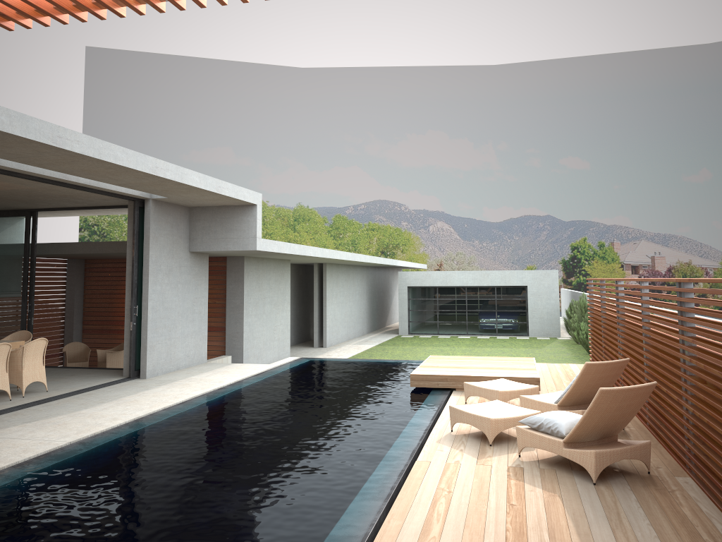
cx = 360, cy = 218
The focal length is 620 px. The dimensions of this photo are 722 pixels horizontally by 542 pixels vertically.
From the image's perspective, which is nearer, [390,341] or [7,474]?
[7,474]

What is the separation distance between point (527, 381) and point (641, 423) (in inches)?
86.4

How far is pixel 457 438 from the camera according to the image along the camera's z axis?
687 cm

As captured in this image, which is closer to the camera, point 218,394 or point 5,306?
point 218,394

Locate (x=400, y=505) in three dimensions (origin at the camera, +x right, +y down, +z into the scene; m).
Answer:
(0.30, 2.23, 4.85)

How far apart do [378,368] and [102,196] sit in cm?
613

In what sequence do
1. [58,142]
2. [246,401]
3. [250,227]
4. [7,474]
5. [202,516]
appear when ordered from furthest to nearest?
1. [250,227]
2. [246,401]
3. [58,142]
4. [7,474]
5. [202,516]

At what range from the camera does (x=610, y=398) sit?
211 inches

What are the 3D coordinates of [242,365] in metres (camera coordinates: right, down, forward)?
(-2.45, 3.03, 12.84)

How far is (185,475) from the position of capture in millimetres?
5678

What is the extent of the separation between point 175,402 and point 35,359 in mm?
2484

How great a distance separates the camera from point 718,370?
4.66m

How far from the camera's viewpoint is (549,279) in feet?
85.7

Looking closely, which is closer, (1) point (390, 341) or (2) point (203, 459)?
(2) point (203, 459)

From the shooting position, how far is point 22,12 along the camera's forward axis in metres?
3.08

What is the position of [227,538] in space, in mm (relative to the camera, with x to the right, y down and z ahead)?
(-919, 2195, 4286)

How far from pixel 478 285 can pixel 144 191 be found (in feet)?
61.3

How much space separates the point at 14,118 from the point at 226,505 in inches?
175

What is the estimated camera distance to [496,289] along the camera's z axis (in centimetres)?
2671

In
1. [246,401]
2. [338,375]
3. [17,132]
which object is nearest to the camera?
[17,132]

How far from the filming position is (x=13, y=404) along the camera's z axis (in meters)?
8.86

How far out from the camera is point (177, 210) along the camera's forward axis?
1242cm

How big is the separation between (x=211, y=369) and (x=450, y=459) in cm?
739
